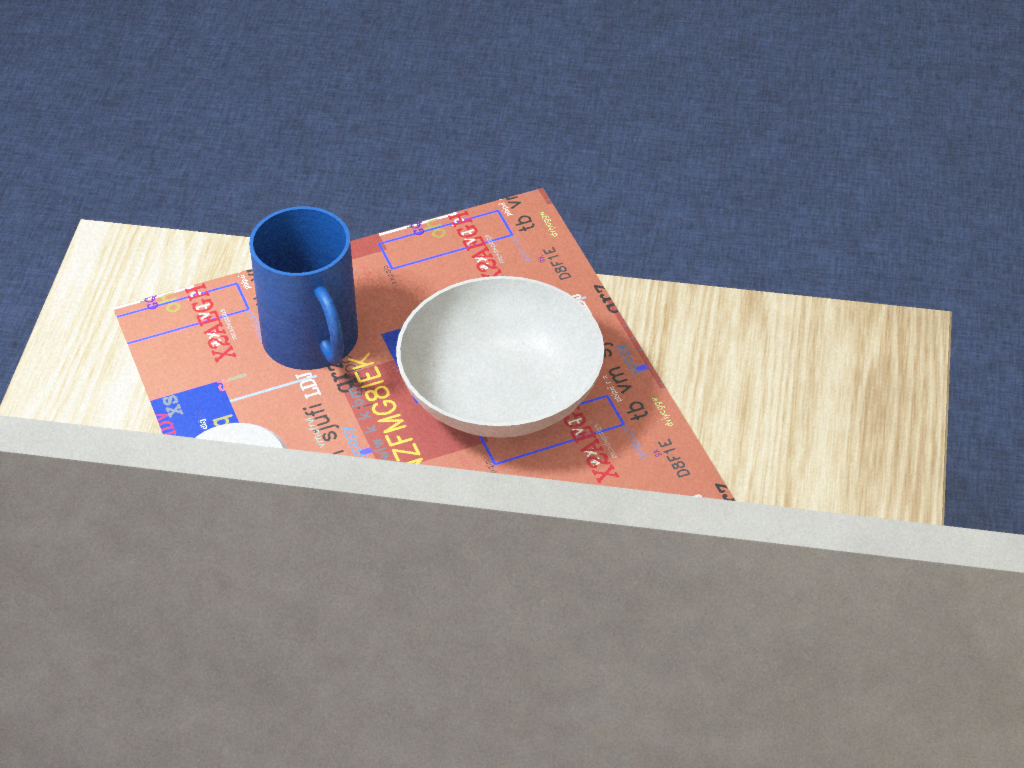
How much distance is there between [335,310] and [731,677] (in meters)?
0.79

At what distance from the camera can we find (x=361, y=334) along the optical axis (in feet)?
5.97

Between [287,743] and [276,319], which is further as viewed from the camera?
[276,319]

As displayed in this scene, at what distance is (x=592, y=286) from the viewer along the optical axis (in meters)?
1.85

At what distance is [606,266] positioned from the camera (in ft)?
9.22

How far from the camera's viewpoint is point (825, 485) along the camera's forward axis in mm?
1704

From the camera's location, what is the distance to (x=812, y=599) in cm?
93.5

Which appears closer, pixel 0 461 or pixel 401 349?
pixel 0 461

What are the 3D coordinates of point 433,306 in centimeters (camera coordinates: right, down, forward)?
(-6.3, -6.2, 178.0)

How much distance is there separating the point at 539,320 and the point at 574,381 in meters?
0.07

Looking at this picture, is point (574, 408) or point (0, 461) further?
point (574, 408)

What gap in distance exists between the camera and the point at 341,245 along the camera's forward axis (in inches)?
69.82

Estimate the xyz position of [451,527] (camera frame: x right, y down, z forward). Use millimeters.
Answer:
(-26, 61, 939)

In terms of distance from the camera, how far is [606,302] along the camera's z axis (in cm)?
184.1

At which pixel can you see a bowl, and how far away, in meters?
(500, 355), 1.794 meters

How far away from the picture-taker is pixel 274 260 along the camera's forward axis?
5.882 ft

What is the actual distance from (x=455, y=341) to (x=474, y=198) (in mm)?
1126

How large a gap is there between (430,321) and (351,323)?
2.54 inches
